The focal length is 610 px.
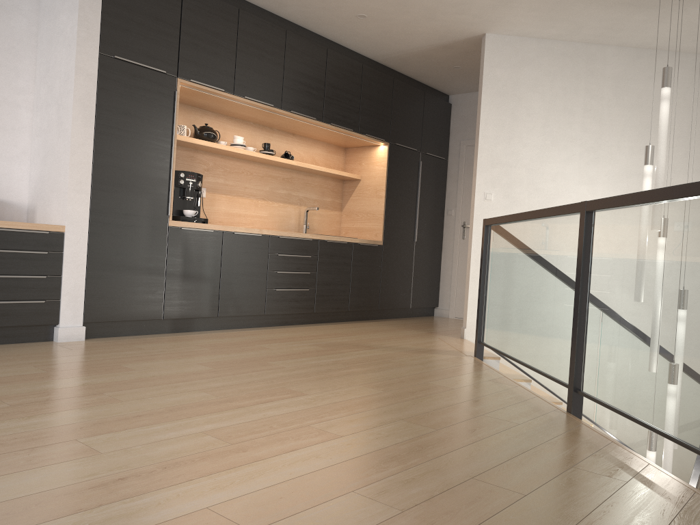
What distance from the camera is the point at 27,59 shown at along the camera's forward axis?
4.22 metres

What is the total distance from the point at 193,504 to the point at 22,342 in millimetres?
2725

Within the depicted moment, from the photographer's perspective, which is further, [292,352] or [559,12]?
[559,12]

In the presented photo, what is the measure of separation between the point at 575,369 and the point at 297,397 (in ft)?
4.28

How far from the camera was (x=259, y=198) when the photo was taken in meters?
5.89

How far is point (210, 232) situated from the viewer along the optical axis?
15.6ft

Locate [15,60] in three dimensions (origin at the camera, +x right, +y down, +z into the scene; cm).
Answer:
(-229, -138, 416)

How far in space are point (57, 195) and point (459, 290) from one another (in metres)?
4.64

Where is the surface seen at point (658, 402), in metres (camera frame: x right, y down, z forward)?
(1.13, 0.51, 2.21)

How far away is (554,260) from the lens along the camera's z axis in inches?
126

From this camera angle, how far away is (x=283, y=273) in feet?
17.6

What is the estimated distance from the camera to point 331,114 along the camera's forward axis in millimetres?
5735

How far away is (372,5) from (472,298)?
260cm

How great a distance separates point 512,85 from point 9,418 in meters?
4.64

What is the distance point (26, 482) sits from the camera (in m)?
1.66

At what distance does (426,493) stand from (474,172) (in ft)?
13.2

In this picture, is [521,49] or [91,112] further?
[521,49]

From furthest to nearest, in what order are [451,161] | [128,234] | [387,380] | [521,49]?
[451,161] → [521,49] → [128,234] → [387,380]

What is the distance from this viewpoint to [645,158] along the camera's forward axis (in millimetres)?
4299

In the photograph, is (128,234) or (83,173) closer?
(83,173)

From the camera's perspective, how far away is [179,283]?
4562mm

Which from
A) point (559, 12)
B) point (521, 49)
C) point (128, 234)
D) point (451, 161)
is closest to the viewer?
point (128, 234)

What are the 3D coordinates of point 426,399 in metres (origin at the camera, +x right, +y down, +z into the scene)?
(0.37, 0.67, 2.95)
